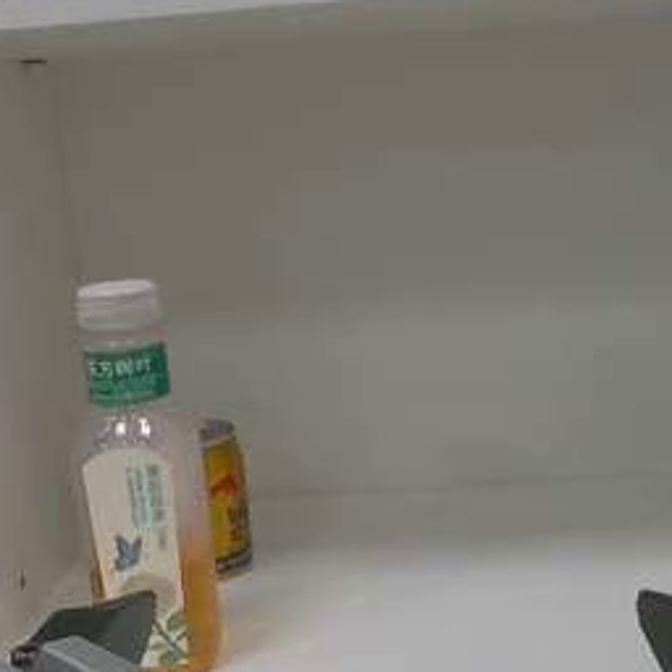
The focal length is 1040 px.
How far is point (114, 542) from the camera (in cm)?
50.8
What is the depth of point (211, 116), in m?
0.716
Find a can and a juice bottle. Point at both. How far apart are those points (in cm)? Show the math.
Can: pixel (221, 452), depth ≈ 62.9 cm
Juice bottle: pixel (140, 452), depth ≈ 50.0 cm
Difference in the image plane ≈ 2.5 cm
Depth difference = 62.9 - 50.0 = 12.9 cm
Distance = √(difference in the image plane² + depth difference²) = √(2.5² + 12.9²) = 13.1 cm
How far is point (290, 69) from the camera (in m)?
0.706
